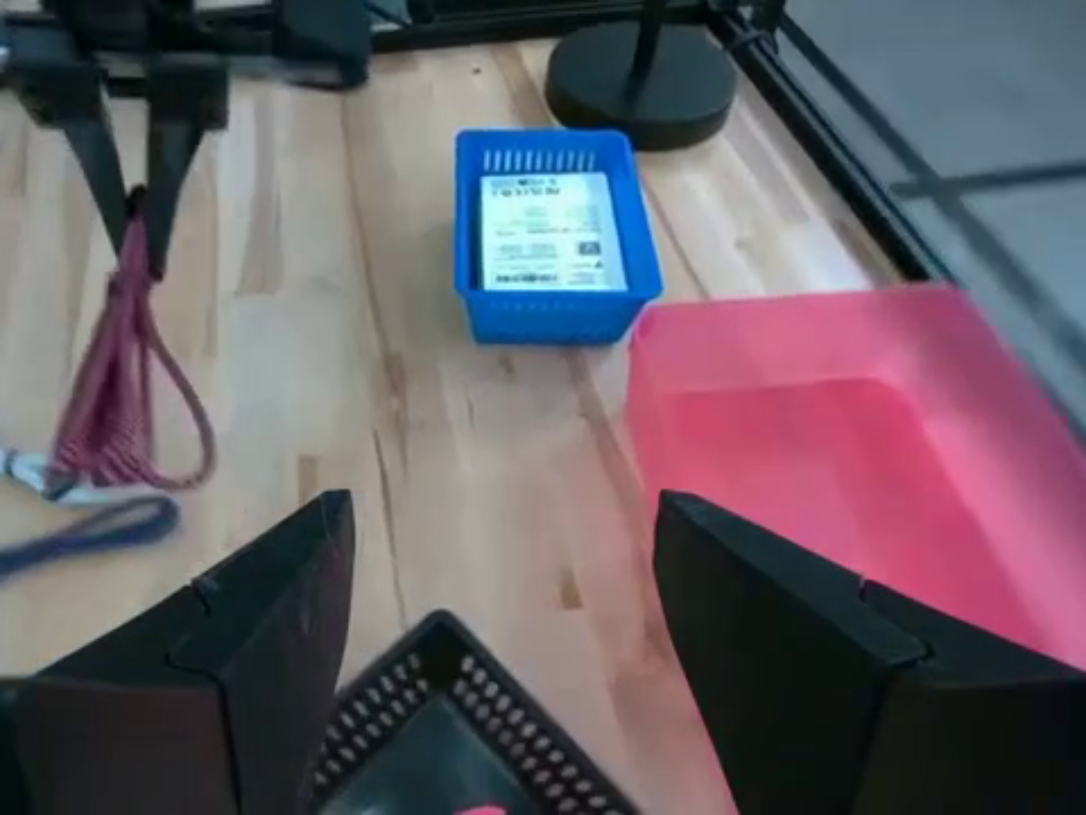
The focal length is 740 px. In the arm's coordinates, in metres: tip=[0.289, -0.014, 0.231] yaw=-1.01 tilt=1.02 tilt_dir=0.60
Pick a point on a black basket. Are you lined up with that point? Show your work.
Black basket: at (433, 736)
Going straight down, the gripper lands at: (506, 812)
Offset right in the picture ≈ -0.030 m
Offset up in the picture ≈ 0.029 m
Picture right, in the arm's axes = (cos(yaw), sin(yaw)) = (cos(-1.01), sin(-1.01)) = (0.532, -0.847)
Picture up, in the arm's axes = (-sin(yaw), cos(yaw)) = (0.847, 0.532)
Move = offset right · picture right + offset up · picture up = -0.030 · (0.532, -0.847) + 0.029 · (0.847, 0.532) = (0.009, 0.041) m
Target = tip + move = (0.289, -0.014) + (0.009, 0.041) = (0.298, 0.027) m
Distance to move = √(0.009² + 0.041²) = 0.042 m
Lined up (within 0.02 m)? 0.042 ≥ 0.02, so no
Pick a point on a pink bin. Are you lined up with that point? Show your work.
Pink bin: at (860, 485)
Going straight down, the gripper lands at: (506, 812)
Offset right in the picture ≈ 0.196 m
Offset up in the picture ≈ 0.156 m
Picture right, in the arm's axes = (cos(yaw), sin(yaw)) = (cos(-1.01), sin(-1.01)) = (0.532, -0.847)
Picture up, in the arm's axes = (-sin(yaw), cos(yaw)) = (0.847, 0.532)
Move = offset right · picture right + offset up · picture up = 0.196 · (0.532, -0.847) + 0.156 · (0.847, 0.532) = (0.236, -0.083) m
Target = tip + move = (0.289, -0.014) + (0.236, -0.083) = (0.525, -0.097) m
Distance to move = √(0.236² + (-0.083)²) = 0.250 m
Lined up (within 0.02 m)? 0.250 ≥ 0.02, so no
